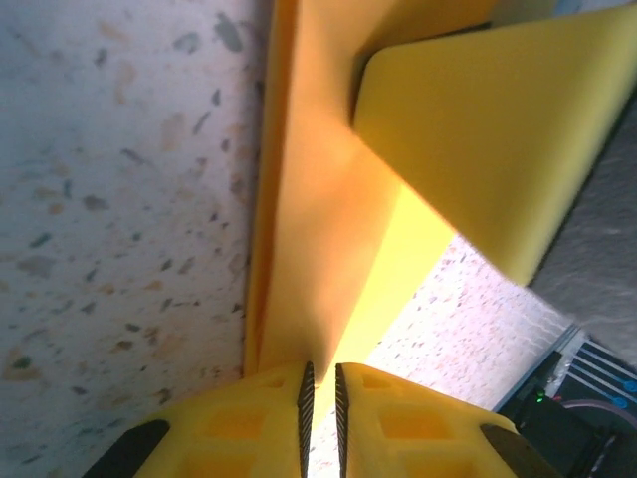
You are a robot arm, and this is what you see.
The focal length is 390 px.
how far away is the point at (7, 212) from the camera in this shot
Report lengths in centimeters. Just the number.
4

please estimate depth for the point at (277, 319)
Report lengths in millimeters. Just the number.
81

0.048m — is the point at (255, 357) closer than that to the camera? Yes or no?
no

